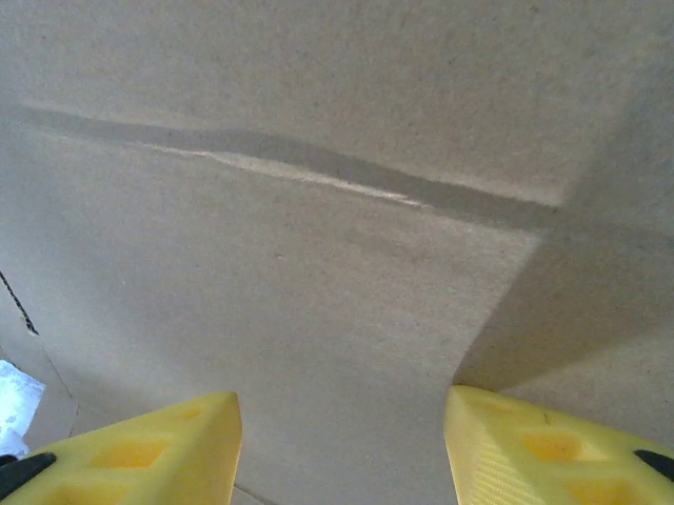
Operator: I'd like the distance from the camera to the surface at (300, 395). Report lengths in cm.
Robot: About 13.4 centimeters from the camera.
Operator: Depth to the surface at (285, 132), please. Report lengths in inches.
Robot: It's roughly 3.0 inches from the lens.
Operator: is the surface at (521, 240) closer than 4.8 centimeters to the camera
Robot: no
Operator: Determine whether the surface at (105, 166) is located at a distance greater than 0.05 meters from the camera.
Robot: yes
